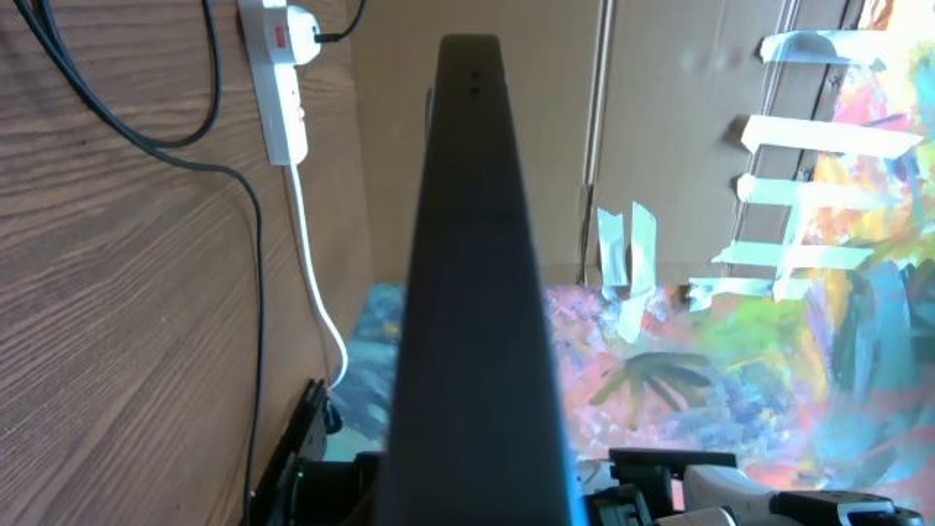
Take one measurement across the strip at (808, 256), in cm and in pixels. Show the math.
Real size: about 30.7 cm
Opposite edges: (722, 252), (864, 259)
Size in the image = sqrt((864 - 722)^2 + (259 - 252)^2) = 142 px
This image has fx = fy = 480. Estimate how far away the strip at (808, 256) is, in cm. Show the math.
Distance = focal length * real size / size in the image = 480 * 30.7 / 142 = 103.8 cm
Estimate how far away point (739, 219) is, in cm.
95.1
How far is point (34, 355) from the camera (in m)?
0.233
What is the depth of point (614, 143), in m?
0.892
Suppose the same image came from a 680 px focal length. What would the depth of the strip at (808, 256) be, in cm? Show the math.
Distance = focal length * real size / size in the image = 680 * 30.7 / 142 = 147.0 cm
